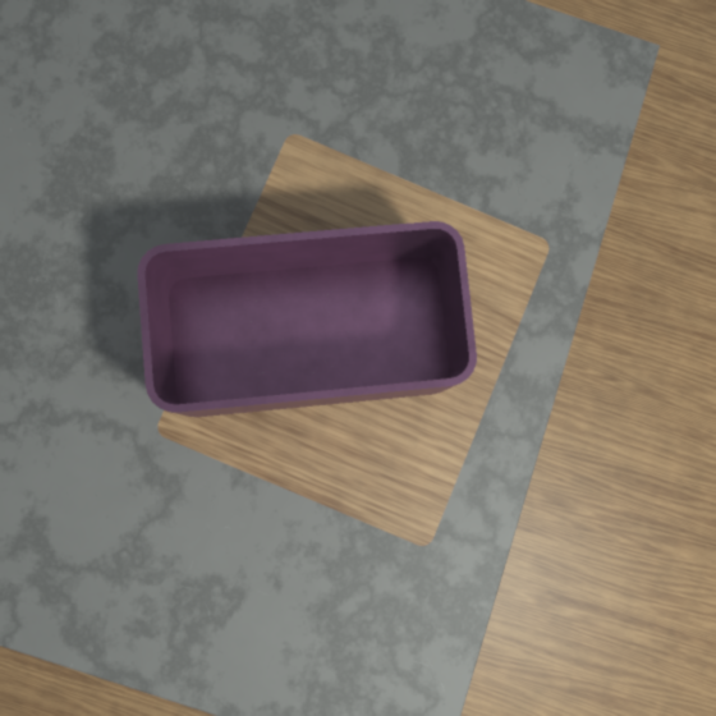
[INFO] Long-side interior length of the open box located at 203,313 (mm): 352
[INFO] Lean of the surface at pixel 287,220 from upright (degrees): 90
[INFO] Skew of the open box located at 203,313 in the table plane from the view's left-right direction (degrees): 6
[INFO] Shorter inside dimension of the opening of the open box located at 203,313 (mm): 172
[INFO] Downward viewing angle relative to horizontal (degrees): 83
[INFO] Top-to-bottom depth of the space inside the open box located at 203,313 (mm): 149
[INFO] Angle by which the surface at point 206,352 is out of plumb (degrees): 90
